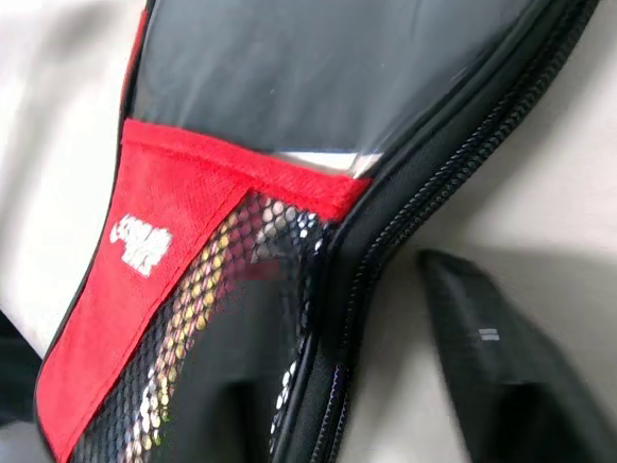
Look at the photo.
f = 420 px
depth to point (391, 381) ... 10 cm
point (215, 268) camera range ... 11 cm
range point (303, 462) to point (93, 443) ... 7 cm
